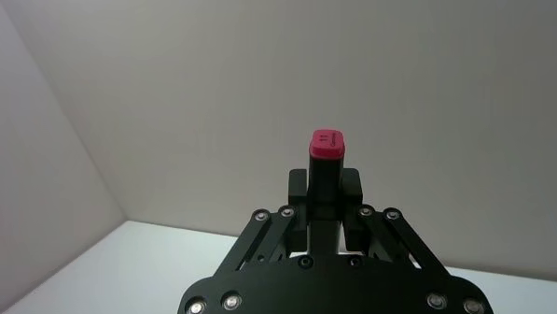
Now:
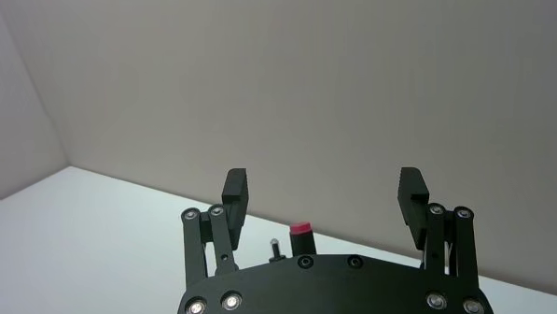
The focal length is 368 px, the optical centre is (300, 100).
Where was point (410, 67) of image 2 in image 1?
[387, 101]
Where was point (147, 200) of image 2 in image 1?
[196, 242]
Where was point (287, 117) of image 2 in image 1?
[299, 154]
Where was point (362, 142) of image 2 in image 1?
[364, 167]
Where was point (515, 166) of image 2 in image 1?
[492, 171]
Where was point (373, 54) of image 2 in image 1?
[356, 94]
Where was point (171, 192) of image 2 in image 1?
[215, 232]
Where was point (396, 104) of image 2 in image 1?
[383, 132]
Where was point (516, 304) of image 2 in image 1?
[521, 294]
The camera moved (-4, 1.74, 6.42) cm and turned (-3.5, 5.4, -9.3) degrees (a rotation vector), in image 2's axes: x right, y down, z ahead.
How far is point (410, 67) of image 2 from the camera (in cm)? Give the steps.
Same point in image 1: (387, 101)
Lens distortion: small
Without the rotation = (387, 101) rotated by (3.5, -5.4, 9.3) degrees = (352, 90)
Disparity in x = 352 − 410 = -58 px
Pixels from centre = 352 − 300 = 52 px
Depth = (focal length × move right − pixels from centre × move ahead) / disparity = (368 × (-4) − 52 × 6.42) / (-58) = (-1472 − 333.84) / (-58) = -1805.84 / (-58) = 31.1 cm
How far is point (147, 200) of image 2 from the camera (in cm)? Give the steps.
Same point in image 1: (196, 242)
Lens distortion: small
Without the rotation = (196, 242) rotated by (3.5, -5.4, 9.3) degrees = (140, 200)
Disparity in x = 140 − 147 = -7 px, too small to triangulate
Estimated depth ≈ 62.0 cm
